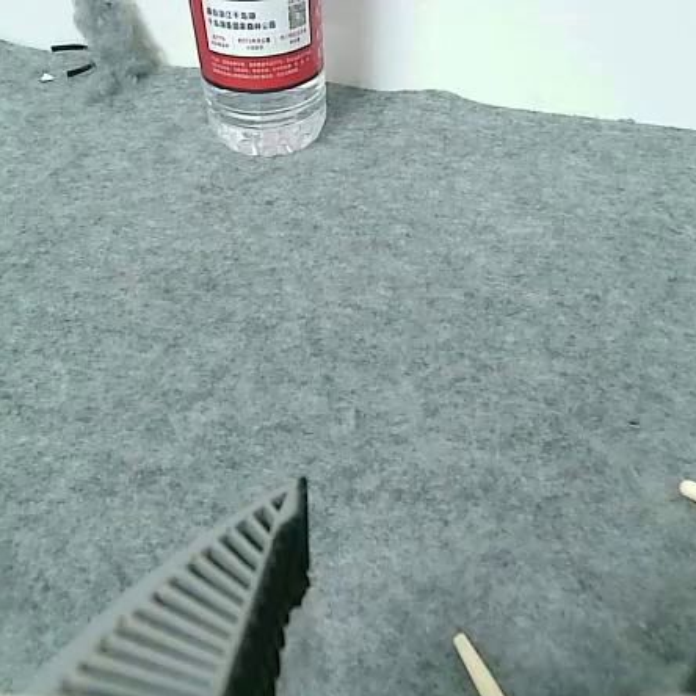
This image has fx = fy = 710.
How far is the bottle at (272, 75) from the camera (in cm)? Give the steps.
Physical size ≈ 5.9 cm
Opposite edges: (203, 80), (325, 72)
Size in the image = sqrt((325 - 203)^2 + (80 - 72)^2) = 122 px
Distance from the camera = focal length * physical size / size in the image = 710 * 5.9 / 122 = 34.3 cm
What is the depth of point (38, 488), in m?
0.228
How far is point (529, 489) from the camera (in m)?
0.226
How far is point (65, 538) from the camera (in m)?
0.216
